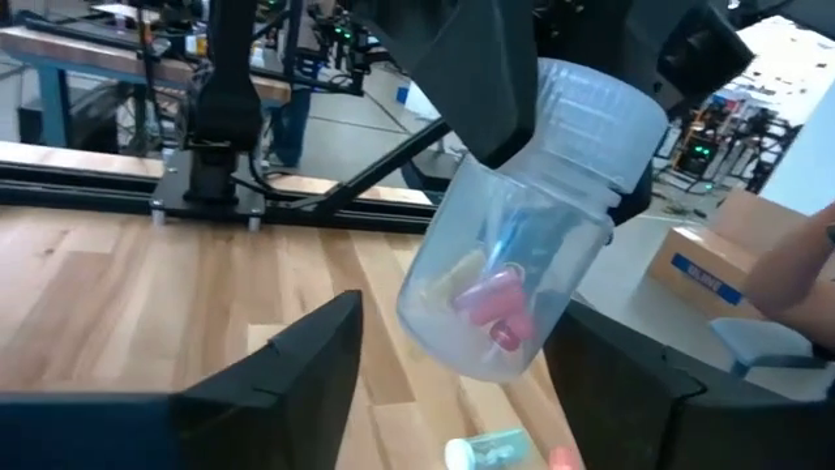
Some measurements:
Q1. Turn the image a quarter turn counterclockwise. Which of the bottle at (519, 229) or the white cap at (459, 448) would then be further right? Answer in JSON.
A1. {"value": "the white cap"}

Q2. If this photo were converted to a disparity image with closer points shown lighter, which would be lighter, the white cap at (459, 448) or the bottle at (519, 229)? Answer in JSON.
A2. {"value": "the bottle"}

